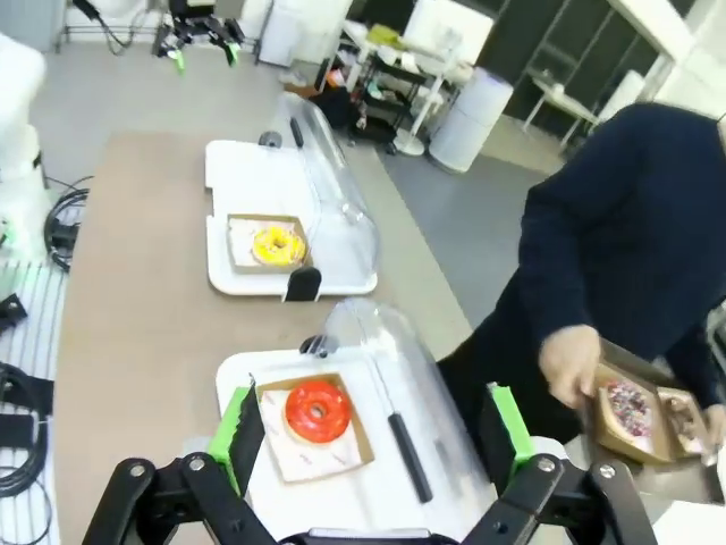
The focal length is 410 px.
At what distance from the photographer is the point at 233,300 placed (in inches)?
25.47

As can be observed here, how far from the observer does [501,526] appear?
71 millimetres

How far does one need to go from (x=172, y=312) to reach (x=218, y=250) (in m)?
0.141

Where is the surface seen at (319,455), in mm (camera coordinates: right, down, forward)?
(-58, 232, 512)

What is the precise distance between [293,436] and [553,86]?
514.5 cm

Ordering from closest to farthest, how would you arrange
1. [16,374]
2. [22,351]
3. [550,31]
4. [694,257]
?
[694,257] < [16,374] < [22,351] < [550,31]

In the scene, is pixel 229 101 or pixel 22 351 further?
pixel 229 101

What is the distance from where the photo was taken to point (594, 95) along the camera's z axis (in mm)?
4594

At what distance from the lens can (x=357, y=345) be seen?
24.80 inches

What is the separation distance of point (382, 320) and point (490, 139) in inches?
175.88

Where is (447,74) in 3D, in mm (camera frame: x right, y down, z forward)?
(715, -1753, 3142)

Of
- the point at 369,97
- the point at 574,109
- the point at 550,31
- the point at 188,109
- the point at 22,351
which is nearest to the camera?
the point at 22,351

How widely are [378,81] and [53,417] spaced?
10.646 feet

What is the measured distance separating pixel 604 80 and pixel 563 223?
18.270ft

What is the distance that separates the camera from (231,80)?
10.193 feet

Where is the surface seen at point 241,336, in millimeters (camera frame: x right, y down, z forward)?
(-187, 85, 609)

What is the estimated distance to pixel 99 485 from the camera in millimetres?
386

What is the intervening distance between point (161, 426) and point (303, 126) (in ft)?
1.862

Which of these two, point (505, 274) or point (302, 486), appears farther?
point (505, 274)

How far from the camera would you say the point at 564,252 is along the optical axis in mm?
478

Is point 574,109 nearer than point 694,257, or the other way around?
point 694,257

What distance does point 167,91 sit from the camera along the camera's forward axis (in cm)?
265.5

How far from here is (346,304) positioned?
0.485 m
